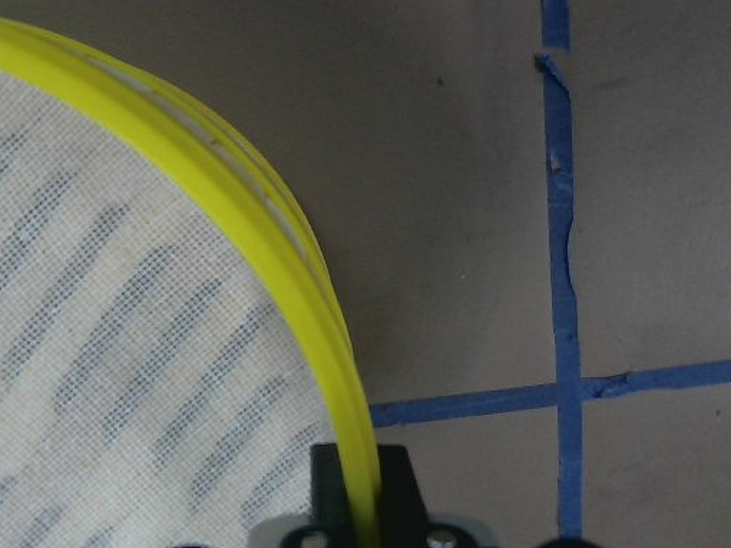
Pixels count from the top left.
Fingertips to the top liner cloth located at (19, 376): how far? Approximately 3.4 inches
